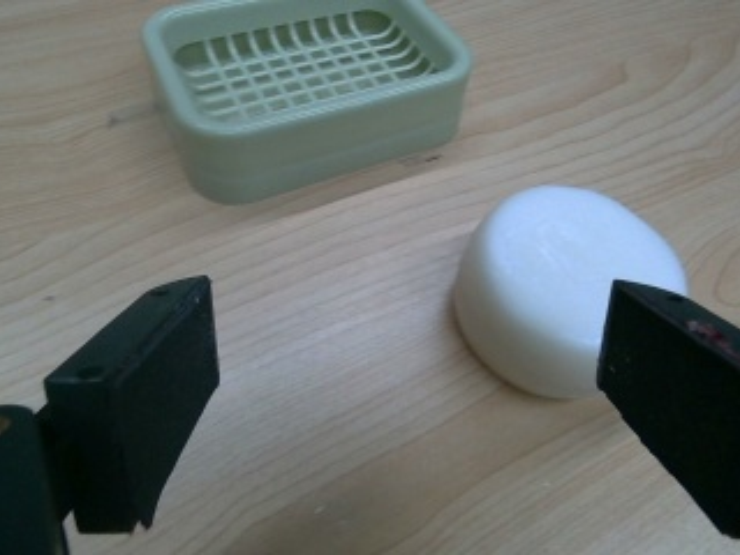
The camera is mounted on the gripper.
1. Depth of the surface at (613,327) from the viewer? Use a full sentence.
The range from the camera to the surface at (613,327) is 9.2cm.
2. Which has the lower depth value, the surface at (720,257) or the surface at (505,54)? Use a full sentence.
The surface at (720,257) and the surface at (505,54) differ in depth, and the closer of them is the surface at (720,257).
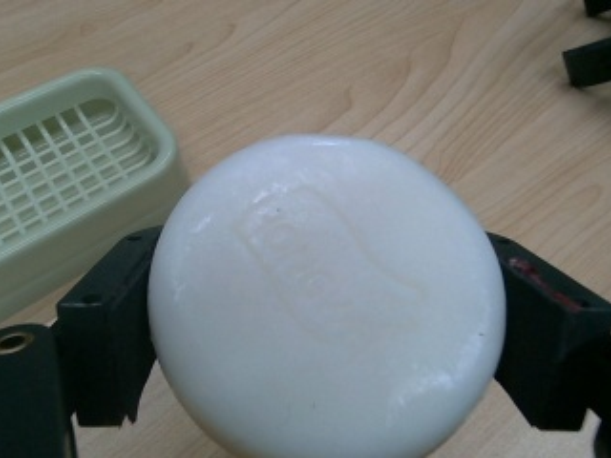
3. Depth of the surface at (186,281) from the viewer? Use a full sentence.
The range from the camera to the surface at (186,281) is 6.8cm.
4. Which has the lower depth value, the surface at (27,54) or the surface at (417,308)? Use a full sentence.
The surface at (27,54) and the surface at (417,308) differ in depth, and the closer of them is the surface at (417,308).
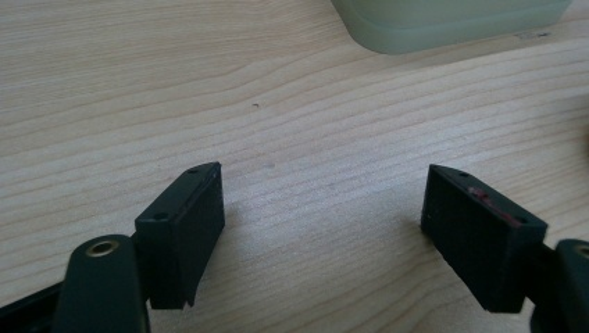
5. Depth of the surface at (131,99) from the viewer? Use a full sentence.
The range from the camera to the surface at (131,99) is 13.1cm.
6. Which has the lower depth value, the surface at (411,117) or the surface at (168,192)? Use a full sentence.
The surface at (411,117) and the surface at (168,192) differ in depth, and the closer of them is the surface at (168,192).
